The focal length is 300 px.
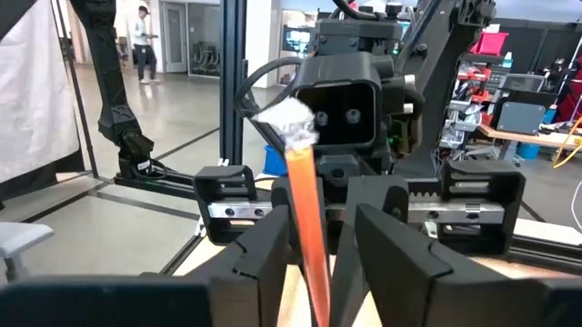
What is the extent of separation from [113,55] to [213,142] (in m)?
2.881

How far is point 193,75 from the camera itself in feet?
18.102

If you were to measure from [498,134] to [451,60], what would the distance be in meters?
1.770

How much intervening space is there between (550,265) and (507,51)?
4.472m

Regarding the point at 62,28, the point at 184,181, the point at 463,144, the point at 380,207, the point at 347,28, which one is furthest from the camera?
the point at 62,28

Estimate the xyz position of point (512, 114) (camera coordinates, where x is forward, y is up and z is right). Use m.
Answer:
(1.827, 0.314, 1.379)

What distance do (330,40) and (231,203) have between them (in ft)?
0.452

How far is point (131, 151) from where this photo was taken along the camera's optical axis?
615 mm

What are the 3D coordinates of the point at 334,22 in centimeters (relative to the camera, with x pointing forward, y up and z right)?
(21.1, 10.3, 3.0)

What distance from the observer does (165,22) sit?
4945 mm

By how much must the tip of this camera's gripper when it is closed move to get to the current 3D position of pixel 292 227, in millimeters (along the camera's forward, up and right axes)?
(45, -14, -10)

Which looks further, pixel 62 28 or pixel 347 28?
pixel 62 28

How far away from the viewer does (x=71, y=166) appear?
7.573ft

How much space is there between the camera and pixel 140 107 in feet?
14.284

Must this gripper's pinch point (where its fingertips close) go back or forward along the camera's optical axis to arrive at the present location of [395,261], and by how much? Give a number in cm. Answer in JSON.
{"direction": "back", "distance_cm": 3.6}

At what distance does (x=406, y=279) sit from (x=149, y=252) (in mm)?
1843

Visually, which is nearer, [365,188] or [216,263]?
[216,263]

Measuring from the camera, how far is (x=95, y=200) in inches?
82.57

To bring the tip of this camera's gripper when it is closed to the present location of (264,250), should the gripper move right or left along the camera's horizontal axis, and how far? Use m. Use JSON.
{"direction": "left", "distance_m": 0.017}

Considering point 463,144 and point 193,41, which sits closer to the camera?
point 463,144

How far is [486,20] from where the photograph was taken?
0.400 meters

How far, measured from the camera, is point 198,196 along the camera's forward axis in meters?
0.193

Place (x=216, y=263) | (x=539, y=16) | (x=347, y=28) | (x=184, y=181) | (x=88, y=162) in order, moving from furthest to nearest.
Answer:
(x=539, y=16) > (x=88, y=162) > (x=184, y=181) > (x=347, y=28) > (x=216, y=263)

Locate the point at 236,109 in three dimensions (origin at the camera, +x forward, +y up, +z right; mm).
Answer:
(516, 97, -97)

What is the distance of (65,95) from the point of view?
7.299 feet

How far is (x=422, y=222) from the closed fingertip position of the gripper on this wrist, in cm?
8.7

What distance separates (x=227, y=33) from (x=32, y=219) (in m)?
2.115
